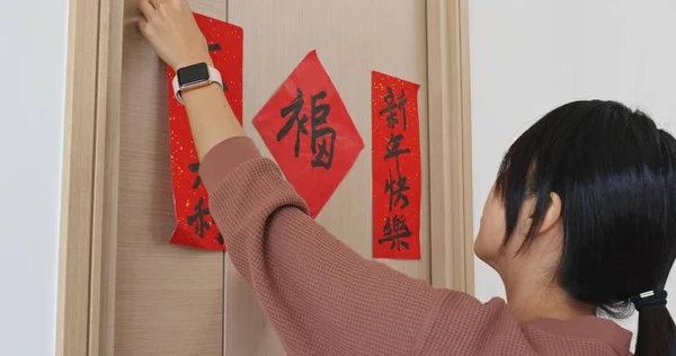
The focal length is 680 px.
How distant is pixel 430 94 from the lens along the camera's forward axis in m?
1.42

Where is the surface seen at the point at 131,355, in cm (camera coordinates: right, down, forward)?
(-28, 24, 91)

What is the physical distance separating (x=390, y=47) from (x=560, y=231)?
62 centimetres

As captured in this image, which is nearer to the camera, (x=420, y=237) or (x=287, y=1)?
(x=287, y=1)

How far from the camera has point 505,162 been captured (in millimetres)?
925

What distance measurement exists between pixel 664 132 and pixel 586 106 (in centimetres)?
10

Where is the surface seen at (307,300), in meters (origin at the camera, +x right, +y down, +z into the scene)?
(-0.03, 0.13, 0.73)

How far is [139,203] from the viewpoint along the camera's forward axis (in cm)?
94

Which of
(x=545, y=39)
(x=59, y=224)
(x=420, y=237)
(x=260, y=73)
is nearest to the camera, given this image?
(x=59, y=224)

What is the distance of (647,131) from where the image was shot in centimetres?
84

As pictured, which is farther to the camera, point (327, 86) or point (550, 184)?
point (327, 86)

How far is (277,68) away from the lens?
3.74ft

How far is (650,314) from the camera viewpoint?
83 centimetres

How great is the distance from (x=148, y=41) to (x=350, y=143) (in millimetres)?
429

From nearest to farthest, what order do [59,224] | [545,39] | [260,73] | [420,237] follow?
[59,224] < [260,73] < [420,237] < [545,39]

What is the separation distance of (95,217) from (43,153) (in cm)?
10

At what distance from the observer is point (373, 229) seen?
4.19 ft

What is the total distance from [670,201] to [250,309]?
0.62 m

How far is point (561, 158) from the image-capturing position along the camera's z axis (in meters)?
0.84

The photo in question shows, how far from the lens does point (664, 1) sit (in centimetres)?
194

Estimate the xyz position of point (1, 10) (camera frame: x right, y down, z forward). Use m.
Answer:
(-0.40, -0.20, 0.81)

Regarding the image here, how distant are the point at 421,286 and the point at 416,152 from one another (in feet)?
2.27

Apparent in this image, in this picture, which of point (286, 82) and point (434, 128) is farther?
point (434, 128)
